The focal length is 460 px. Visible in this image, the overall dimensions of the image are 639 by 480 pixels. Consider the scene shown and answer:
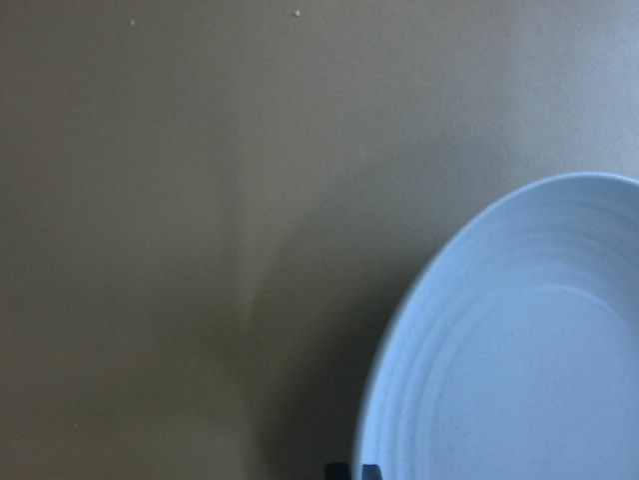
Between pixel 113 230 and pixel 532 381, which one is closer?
pixel 113 230

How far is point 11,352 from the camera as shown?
0.504 ft

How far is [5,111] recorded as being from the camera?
0.156 meters

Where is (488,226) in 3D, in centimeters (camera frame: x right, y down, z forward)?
(6.9, -0.7, 19.0)

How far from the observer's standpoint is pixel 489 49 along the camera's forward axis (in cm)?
22.3

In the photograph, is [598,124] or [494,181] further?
[598,124]

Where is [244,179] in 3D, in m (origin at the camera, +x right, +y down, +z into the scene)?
(-0.030, -0.025, 0.182)

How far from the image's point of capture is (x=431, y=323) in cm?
18.8

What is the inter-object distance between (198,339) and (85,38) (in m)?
0.116

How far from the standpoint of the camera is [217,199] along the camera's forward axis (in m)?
0.178

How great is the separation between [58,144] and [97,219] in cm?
2.9

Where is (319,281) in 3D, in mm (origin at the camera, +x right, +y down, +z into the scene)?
(0, 16, 189)

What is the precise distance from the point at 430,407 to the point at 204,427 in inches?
3.56

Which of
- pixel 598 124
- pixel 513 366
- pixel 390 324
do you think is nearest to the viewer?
pixel 390 324

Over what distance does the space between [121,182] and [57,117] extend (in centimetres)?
3.0

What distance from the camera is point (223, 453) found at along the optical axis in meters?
0.175

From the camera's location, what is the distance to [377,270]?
198 mm

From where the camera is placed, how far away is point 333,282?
7.53 inches

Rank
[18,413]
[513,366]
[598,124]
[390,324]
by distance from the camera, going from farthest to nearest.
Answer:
[598,124] → [513,366] → [390,324] → [18,413]

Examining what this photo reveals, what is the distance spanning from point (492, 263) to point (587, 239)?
0.175 ft

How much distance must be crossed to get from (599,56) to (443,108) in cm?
10.6

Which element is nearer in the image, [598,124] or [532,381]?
[532,381]

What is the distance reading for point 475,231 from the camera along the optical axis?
0.188 metres
